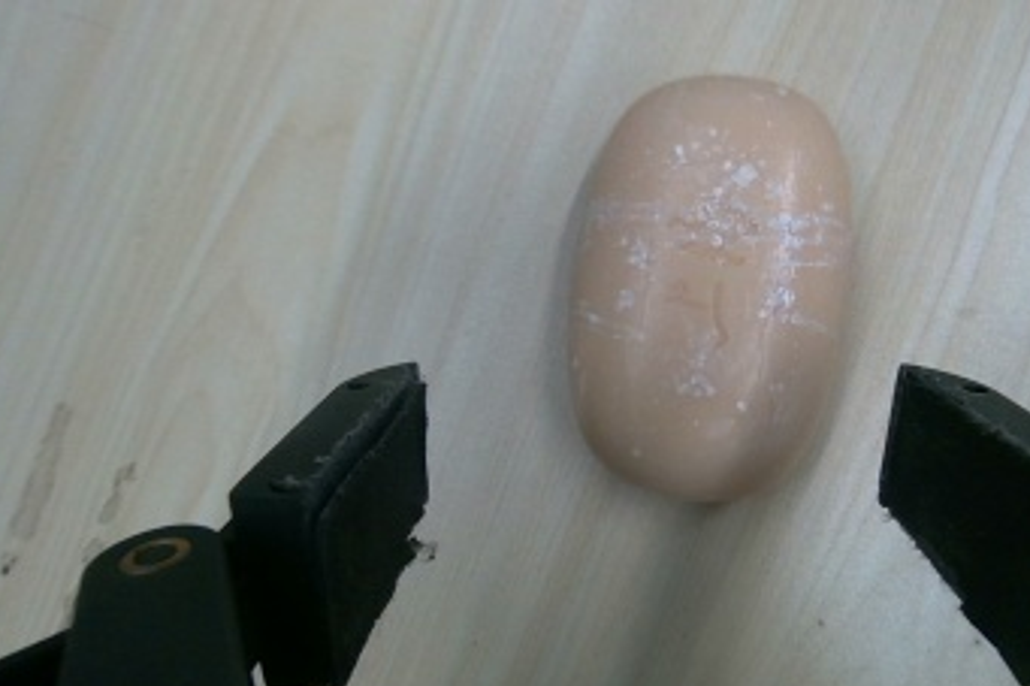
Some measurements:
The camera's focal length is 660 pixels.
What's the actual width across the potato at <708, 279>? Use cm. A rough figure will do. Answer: around 6cm
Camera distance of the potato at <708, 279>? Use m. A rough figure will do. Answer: around 0.13m
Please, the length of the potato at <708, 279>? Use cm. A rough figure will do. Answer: around 9cm
